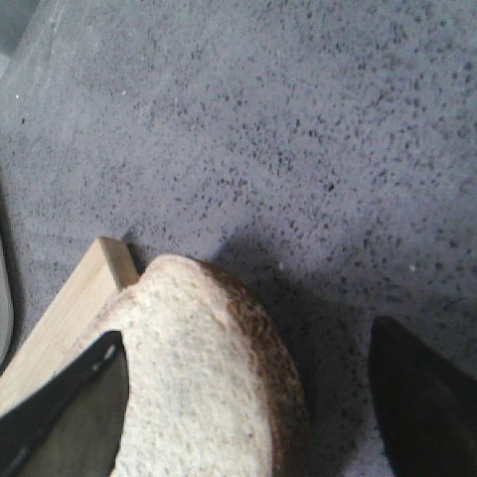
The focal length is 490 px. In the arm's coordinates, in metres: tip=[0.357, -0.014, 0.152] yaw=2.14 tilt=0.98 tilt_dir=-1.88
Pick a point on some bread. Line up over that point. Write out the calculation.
Bread: at (216, 409)
Spot straight below the gripper: (370, 368)
Offset right in the picture ≈ -0.034 m
Offset up in the picture ≈ -0.011 m
Picture right, in the arm's axes = (cos(yaw), sin(yaw)) = (cos(2.14), sin(2.14)) = (-0.539, 0.842)
Picture up, in the arm's axes = (-sin(yaw), cos(yaw)) = (-0.842, -0.539)
Move = offset right · picture right + offset up · picture up = -0.034 · (-0.539, 0.842) + (-0.011) · (-0.842, -0.539) = (0.028, -0.023) m
New position = tip + move = (0.357, -0.014) + (0.028, -0.023) = (0.385, -0.037) m
Distance to move = √(0.028² + (-0.023)²) = 0.036 m
Lined up before the move (within 0.02 m)? 0.036 ≥ 0.02, so no
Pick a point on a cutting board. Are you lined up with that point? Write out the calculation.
Cutting board: at (104, 270)
Spot straight below the gripper: (370, 368)
Offset right in the picture ≈ -0.130 m
Offset up in the picture ≈ 0.051 m
Picture right, in the arm's axes = (cos(yaw), sin(yaw)) = (cos(2.14), sin(2.14)) = (-0.539, 0.842)
Picture up, in the arm's axes = (-sin(yaw), cos(yaw)) = (-0.842, -0.539)
Move = offset right · picture right + offset up · picture up = -0.130 · (-0.539, 0.842) + 0.051 · (-0.842, -0.539) = (0.027, -0.137) m
New position = tip + move = (0.357, -0.014) + (0.027, -0.137) = (0.384, -0.151) m
Distance to move = √(0.027² + (-0.137)²) = 0.140 m
Lined up (within 0.02 m)? 0.140 ≥ 0.02, so no
